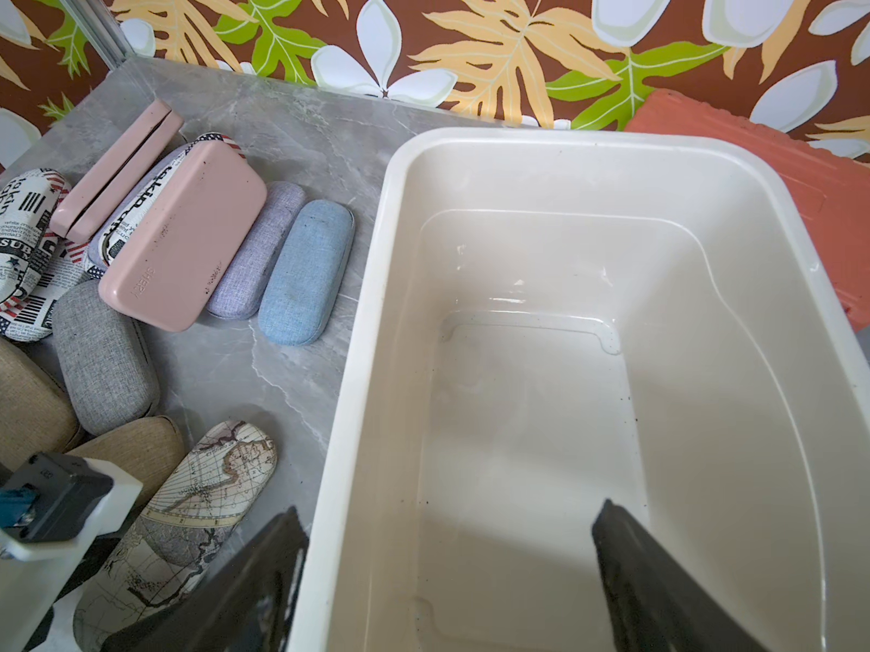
Is the tub near x=568, y=139 on the left or right of the gripper as seen in the photo? -> right
How much reach is still needed along the approach axis to get level with the tub near x=568, y=139? -> 0.176 m
